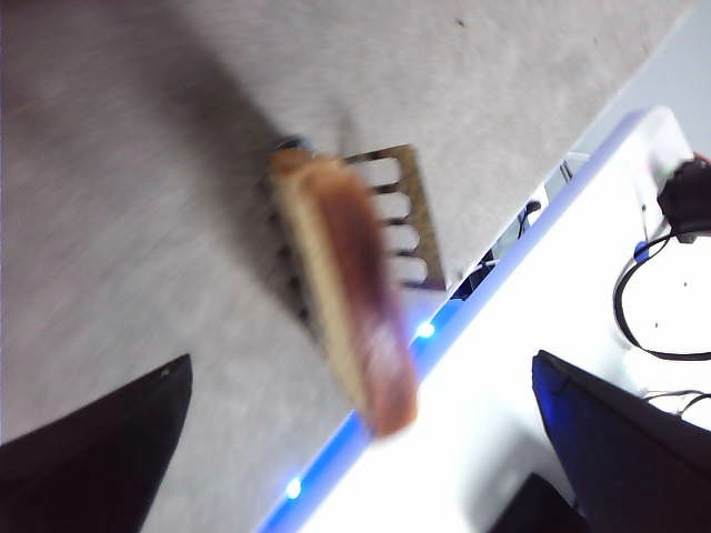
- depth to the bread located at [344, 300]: 0.184 m
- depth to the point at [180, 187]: 0.254 m
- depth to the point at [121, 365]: 0.251 m
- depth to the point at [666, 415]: 0.079 m
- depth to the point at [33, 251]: 0.229 m
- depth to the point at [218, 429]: 0.276 m
